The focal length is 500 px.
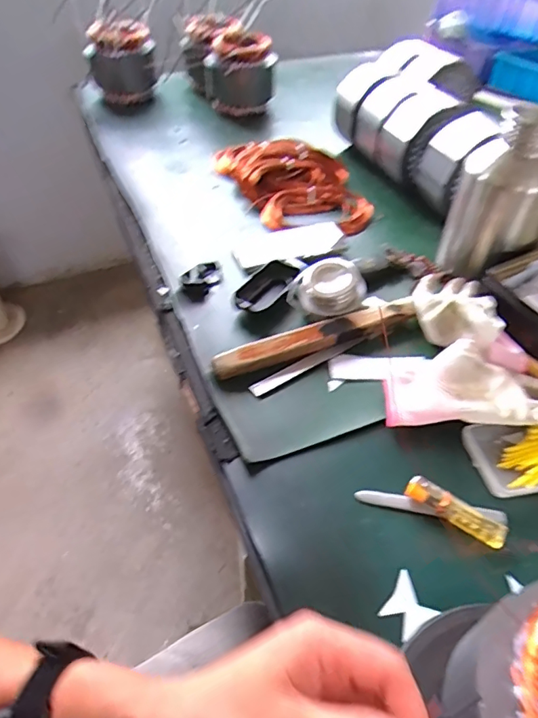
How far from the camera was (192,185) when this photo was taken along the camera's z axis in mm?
935

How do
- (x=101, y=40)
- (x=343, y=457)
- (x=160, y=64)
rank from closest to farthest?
1. (x=343, y=457)
2. (x=101, y=40)
3. (x=160, y=64)

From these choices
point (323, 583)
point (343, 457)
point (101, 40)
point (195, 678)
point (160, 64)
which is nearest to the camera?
point (195, 678)

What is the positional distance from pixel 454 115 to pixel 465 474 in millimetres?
579

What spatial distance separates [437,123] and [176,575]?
108.7 centimetres

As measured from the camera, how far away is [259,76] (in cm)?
111.7

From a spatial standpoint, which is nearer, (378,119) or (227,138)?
(378,119)

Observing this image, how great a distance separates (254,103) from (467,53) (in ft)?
2.125

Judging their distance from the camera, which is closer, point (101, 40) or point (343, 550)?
point (343, 550)

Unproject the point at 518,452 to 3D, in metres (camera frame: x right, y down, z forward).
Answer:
(0.250, 0.094, 0.505)

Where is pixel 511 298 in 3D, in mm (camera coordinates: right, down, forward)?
(292, -72, 605)

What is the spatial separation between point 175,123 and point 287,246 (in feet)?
1.813

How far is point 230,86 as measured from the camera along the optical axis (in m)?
1.090

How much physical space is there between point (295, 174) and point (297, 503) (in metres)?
0.650

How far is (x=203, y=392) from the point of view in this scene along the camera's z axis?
1.851 feet

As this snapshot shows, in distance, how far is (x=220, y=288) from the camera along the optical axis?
69.9 centimetres

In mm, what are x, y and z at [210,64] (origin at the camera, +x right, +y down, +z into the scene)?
(-129, -646, 1105)

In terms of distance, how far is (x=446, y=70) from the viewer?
987mm

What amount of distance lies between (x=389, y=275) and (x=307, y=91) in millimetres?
707

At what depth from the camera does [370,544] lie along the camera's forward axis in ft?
1.453

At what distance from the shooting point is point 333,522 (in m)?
0.458

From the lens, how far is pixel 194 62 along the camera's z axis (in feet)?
3.827
